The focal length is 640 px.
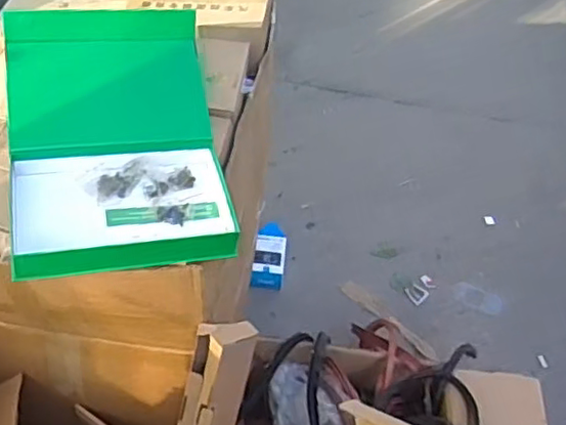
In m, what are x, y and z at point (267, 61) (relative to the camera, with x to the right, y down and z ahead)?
(-0.031, -0.292, 1.211)

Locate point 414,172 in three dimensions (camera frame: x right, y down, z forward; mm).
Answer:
(382, -127, 1951)

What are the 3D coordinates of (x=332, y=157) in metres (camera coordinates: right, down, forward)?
(0.146, -0.178, 2.000)

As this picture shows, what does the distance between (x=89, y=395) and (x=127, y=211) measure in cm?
41.9

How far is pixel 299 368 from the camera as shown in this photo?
1.279 metres

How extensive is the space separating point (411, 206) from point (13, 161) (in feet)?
4.157

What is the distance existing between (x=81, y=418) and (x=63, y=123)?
1.835 ft

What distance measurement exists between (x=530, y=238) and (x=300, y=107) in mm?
819

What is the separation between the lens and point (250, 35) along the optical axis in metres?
1.146

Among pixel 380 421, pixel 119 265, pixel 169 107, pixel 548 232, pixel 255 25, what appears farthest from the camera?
pixel 548 232

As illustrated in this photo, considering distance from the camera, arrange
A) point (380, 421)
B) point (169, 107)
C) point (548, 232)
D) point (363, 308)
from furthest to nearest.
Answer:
1. point (548, 232)
2. point (363, 308)
3. point (169, 107)
4. point (380, 421)

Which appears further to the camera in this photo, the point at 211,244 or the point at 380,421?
the point at 211,244

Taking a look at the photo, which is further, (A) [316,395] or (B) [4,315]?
(A) [316,395]

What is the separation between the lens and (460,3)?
2725mm

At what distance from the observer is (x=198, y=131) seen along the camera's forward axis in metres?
0.925

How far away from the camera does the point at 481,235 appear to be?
1.830m

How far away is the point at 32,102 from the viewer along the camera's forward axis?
858 mm

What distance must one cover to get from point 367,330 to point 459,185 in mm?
728

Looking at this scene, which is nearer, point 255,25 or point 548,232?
point 255,25

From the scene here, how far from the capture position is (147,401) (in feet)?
3.614

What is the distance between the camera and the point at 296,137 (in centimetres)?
206.6

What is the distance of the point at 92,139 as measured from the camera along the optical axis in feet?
2.897

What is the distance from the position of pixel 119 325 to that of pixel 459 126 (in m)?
1.359
